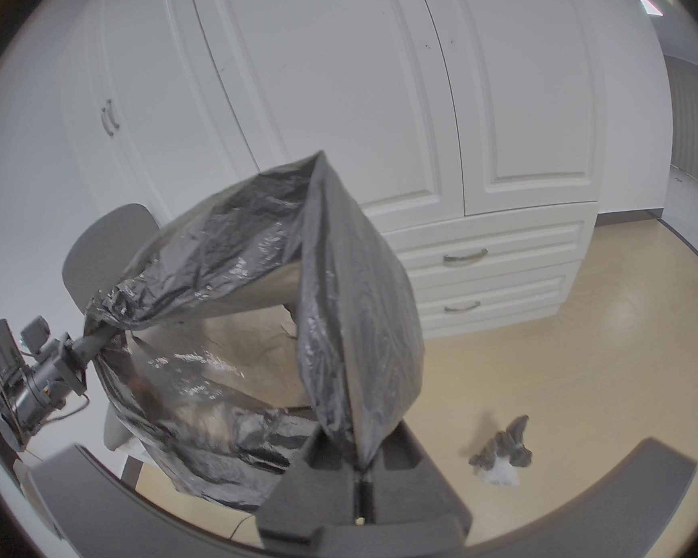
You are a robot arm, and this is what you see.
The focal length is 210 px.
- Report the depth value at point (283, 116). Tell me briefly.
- About 32.1 cm.
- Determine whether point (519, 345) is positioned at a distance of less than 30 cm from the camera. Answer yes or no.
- no
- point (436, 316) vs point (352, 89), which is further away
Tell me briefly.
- Point (436, 316) is the more distant one.
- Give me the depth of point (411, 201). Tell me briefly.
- 40.4 cm, roughly.
